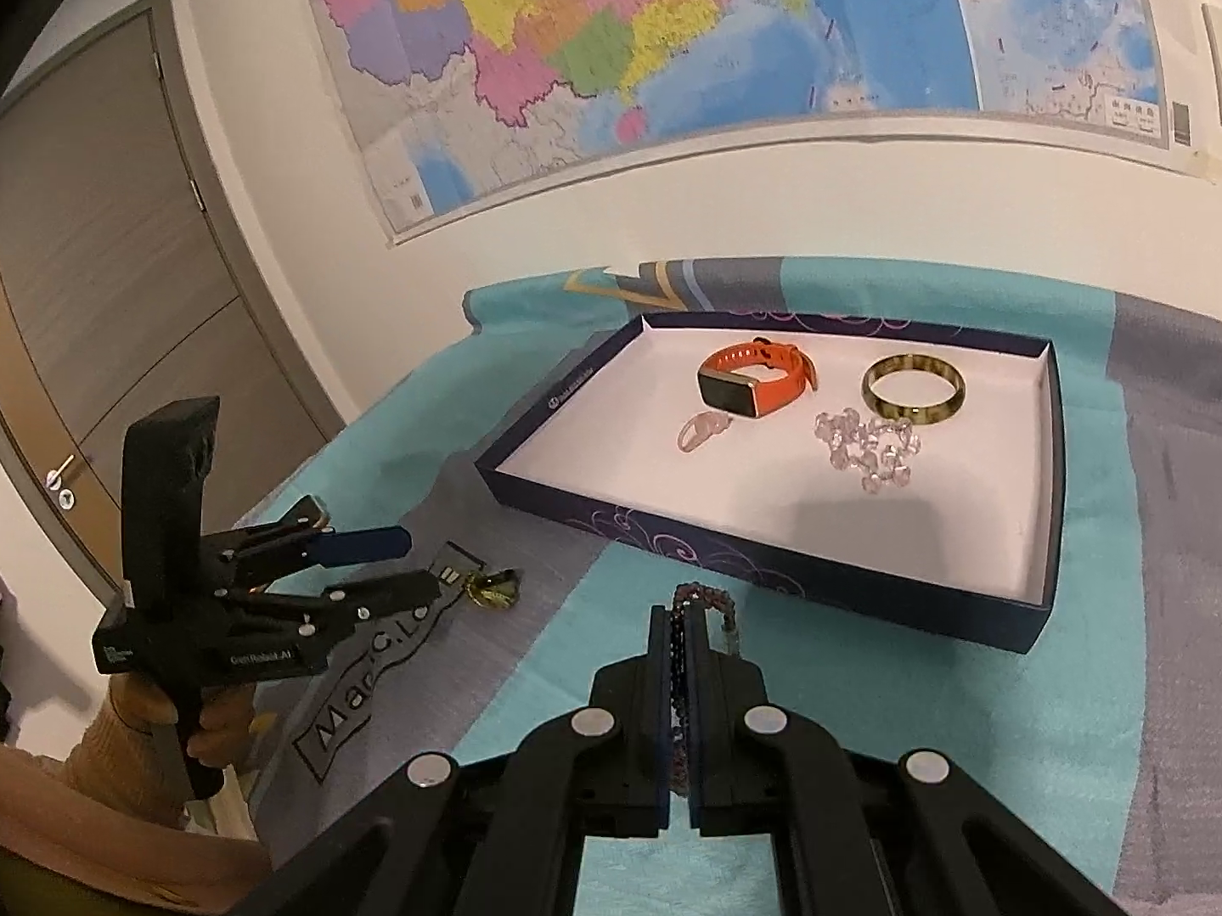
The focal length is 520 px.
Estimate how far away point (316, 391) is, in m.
1.210
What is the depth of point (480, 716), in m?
0.203
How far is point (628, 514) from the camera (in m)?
0.232
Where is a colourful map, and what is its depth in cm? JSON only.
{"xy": [515, 56], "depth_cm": 34.8}
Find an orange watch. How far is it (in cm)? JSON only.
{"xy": [736, 393], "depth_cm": 29.4}
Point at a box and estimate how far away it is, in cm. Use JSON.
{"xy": [954, 554], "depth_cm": 19.6}
